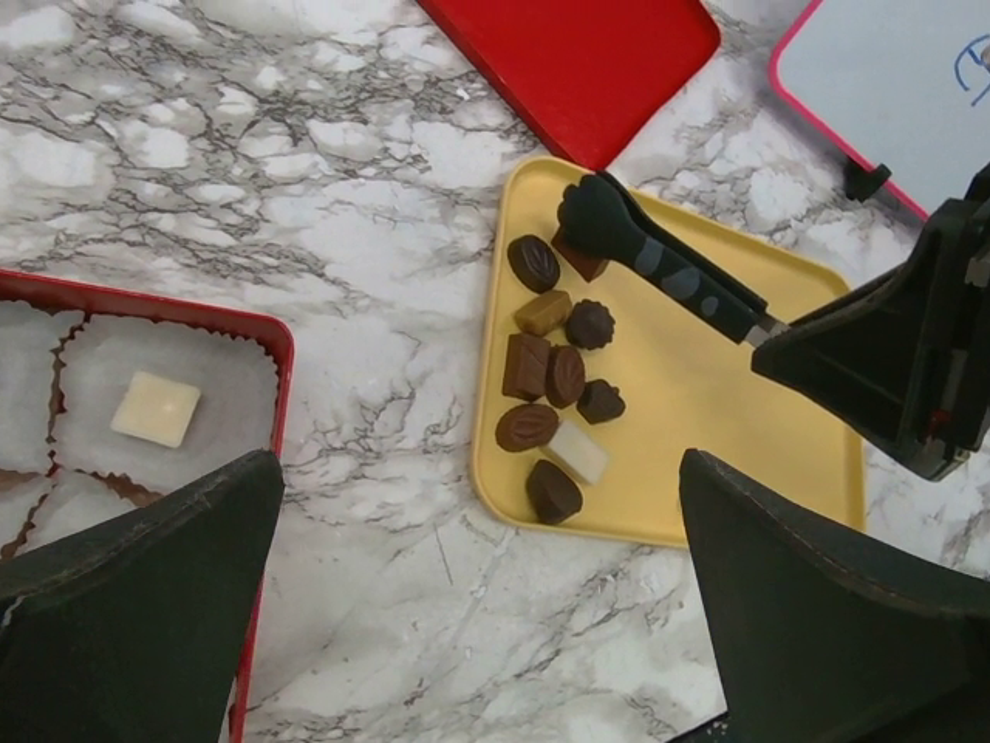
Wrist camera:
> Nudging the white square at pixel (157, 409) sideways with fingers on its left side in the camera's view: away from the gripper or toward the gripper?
toward the gripper
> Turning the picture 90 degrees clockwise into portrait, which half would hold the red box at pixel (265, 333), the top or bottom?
top
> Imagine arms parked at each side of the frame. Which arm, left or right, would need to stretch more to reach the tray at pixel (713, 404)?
left
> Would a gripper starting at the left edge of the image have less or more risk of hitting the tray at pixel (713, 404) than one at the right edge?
less
